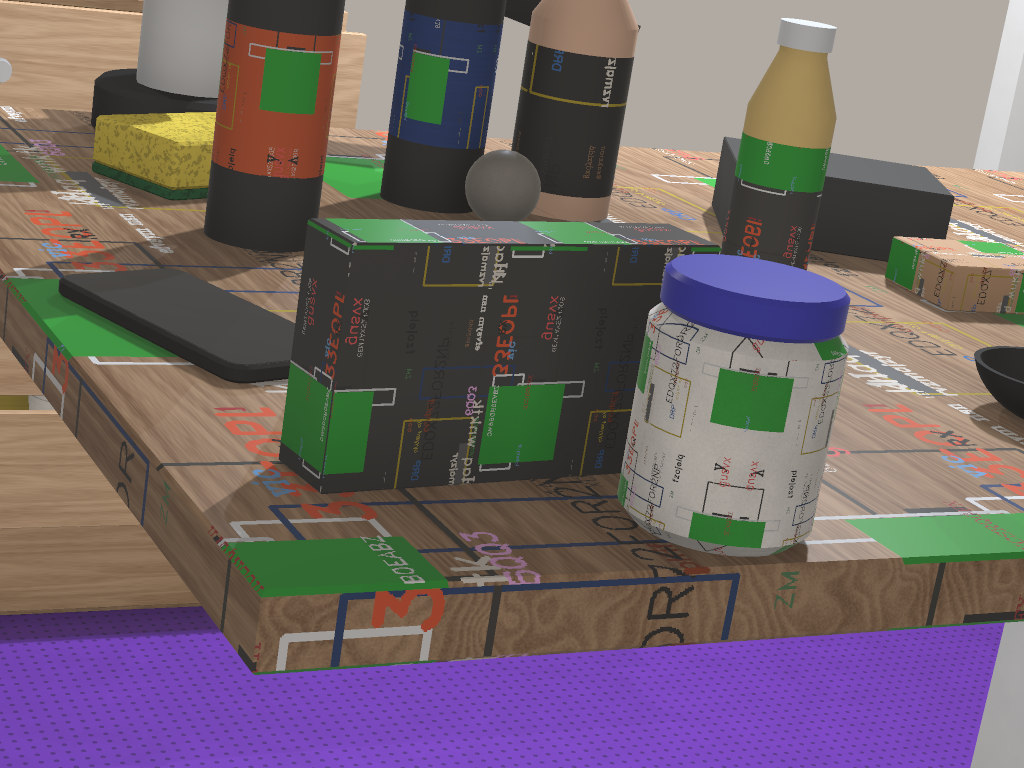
**Question:** Which lies at a shorter distance from the camera: the phone at (190,320) or the bottle at (784,150)?
**Answer:** The phone.

**Question:** Which lies at a shorter distance from the camera: the ball at (502,186) or the box at (469,349)?
**Answer:** The box.

**Question:** Which lies at a shorter distance from the camera: the spot at (132,62) or the spot at (955,684)?
**Answer:** The spot at (132,62).

**Question:** Which lies at a shorter distance from the camera: the spot at (1021,128) or the spot at (726,229)?
**Answer:** The spot at (726,229).

**Question:** Which lies at a shorter distance from the camera: the spot at (315,14) or the spot at (635,348)?
**Answer:** The spot at (635,348).

**Question:** How far off is the spot at (97,165) from whoever took this picture?
**Answer:** 117.4 cm.

**Question:** What is the direct line distance between the spot at (315,14) and the bottle at (784,150)?
**Answer:** 25.7 cm.

